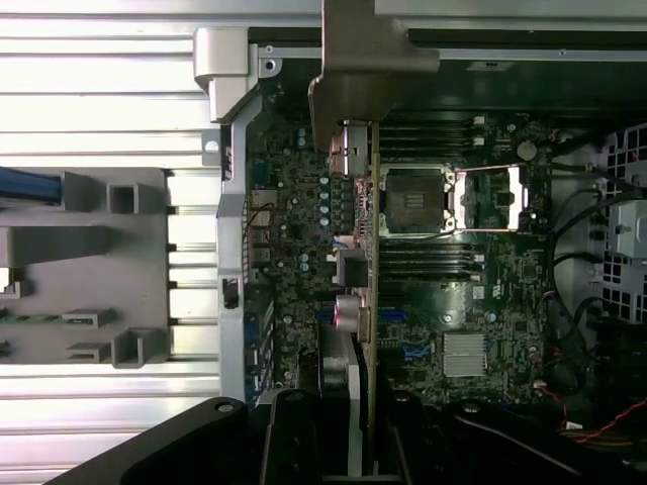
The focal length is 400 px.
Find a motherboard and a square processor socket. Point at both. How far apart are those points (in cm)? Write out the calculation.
Motherboard: pixel (463, 204), depth ≈ 39.4 cm
Square processor socket: pixel (414, 207), depth ≈ 40.2 cm
Offset in the image plane ≈ 4.6 cm
Depth offset = 40.2 - 39.4 = 0.8 cm
Straight-line distance = √(offset in the image plane² + depth offset²) = √(4.6² + 0.8²) = 4.7 cm
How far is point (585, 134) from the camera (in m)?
0.41
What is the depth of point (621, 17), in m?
0.41
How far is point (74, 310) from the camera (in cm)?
41.1
